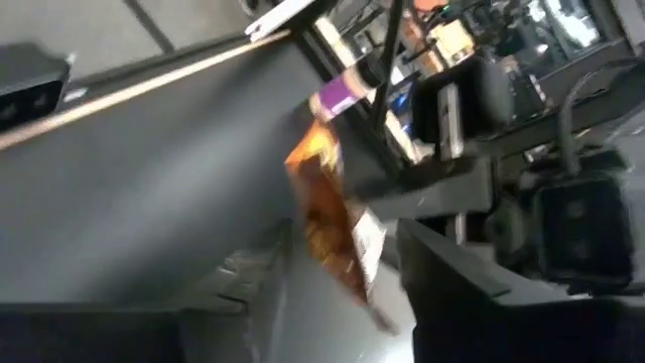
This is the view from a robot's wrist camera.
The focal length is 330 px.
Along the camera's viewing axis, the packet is 11 cm out.
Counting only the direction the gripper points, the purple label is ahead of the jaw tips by 38 cm.
